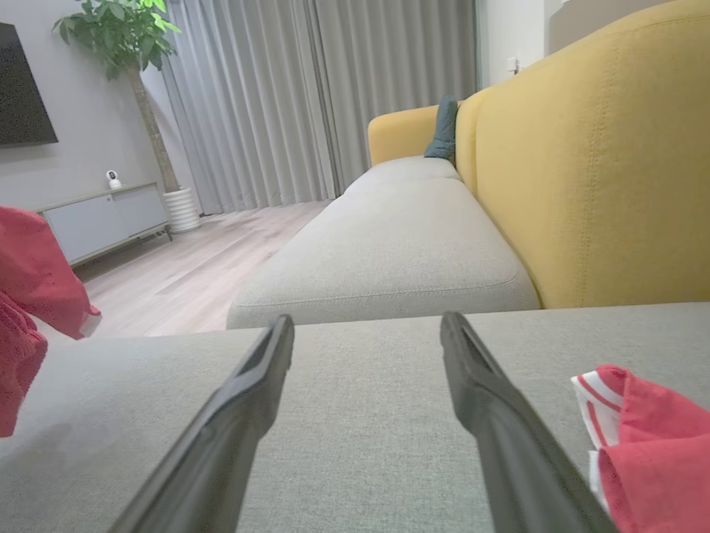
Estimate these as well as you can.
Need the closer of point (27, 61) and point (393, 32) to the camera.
Point (27, 61).
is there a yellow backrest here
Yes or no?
Yes.
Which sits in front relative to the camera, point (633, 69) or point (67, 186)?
Point (633, 69).
